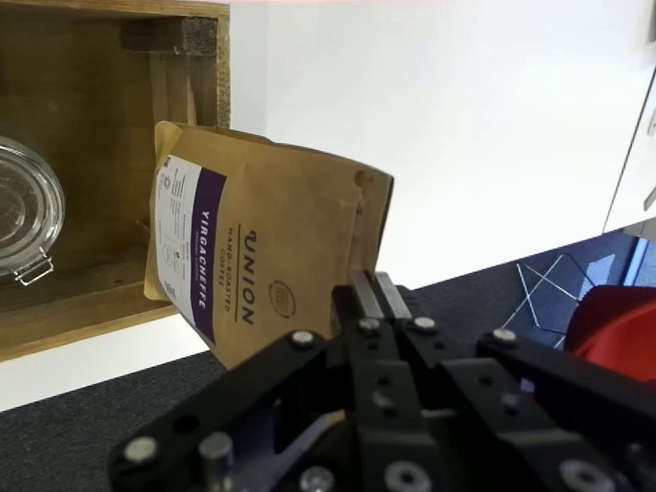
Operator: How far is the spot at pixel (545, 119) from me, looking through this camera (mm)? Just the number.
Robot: 854
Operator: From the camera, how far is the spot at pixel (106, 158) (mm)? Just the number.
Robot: 413
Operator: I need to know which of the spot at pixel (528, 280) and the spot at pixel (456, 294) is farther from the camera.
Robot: spot at pixel (528, 280)
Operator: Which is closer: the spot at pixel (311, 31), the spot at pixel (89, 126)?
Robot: spot at pixel (89, 126)
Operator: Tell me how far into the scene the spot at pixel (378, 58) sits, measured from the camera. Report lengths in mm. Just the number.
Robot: 578
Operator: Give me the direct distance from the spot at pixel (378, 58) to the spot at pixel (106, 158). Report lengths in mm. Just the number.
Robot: 344
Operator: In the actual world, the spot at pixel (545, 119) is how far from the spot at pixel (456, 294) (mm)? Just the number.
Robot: 1603
